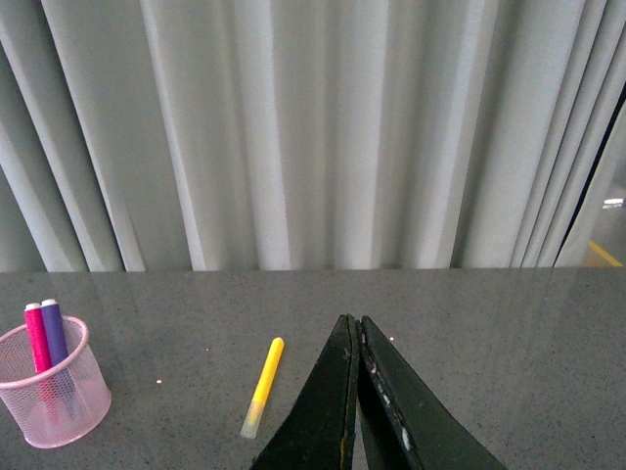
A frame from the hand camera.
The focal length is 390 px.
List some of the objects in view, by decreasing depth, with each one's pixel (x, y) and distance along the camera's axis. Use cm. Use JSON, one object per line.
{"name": "gray curtain", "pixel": [146, 134], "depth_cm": 59.5}
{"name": "yellow marker", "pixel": [249, 428], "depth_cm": 39.3}
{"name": "purple marker", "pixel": [50, 309], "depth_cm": 38.3}
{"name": "pink marker", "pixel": [34, 321], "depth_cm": 37.6}
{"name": "pink mesh cup", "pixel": [57, 406], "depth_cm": 35.9}

